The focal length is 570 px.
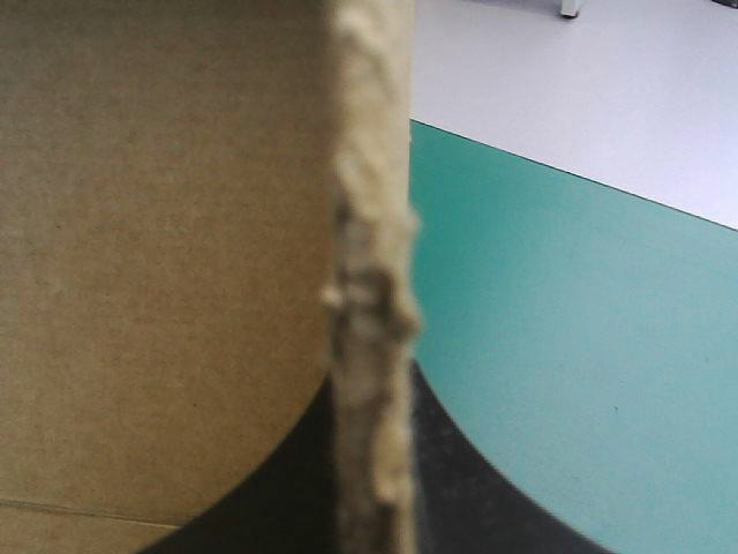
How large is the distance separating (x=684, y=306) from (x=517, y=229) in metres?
0.16

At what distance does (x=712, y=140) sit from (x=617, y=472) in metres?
0.37

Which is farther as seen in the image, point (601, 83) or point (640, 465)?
point (601, 83)

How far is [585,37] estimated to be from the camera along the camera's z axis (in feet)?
2.37

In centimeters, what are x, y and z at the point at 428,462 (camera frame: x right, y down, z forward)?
(0.8, 3.0, 8.0)

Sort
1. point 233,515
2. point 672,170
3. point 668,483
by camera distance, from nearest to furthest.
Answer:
point 233,515 → point 668,483 → point 672,170

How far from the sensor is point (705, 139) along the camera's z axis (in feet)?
1.97

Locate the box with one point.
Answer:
(163, 231)

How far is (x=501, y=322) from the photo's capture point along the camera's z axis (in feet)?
1.69

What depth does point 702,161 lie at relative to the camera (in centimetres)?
58.4

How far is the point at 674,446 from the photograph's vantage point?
1.429 ft

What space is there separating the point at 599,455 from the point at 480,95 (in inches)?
16.83

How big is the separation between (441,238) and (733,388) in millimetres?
275

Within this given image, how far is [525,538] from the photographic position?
0.203 ft

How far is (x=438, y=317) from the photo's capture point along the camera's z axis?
526 mm

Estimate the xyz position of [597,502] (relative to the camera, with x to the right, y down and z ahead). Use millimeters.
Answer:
(169, 185, 422)

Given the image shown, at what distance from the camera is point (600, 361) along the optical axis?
48.1cm

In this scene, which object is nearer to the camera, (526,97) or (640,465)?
(640,465)
